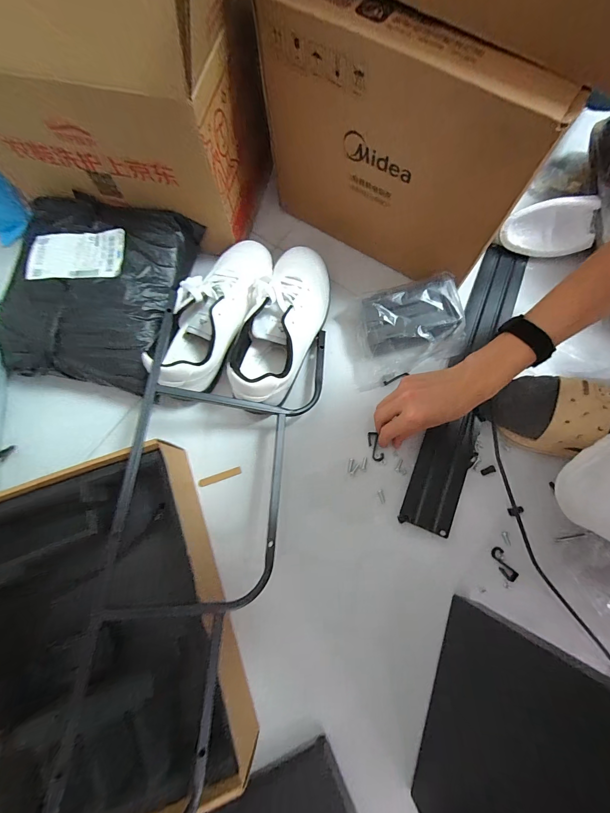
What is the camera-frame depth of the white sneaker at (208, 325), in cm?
47.1
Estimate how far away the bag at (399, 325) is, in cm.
47.6
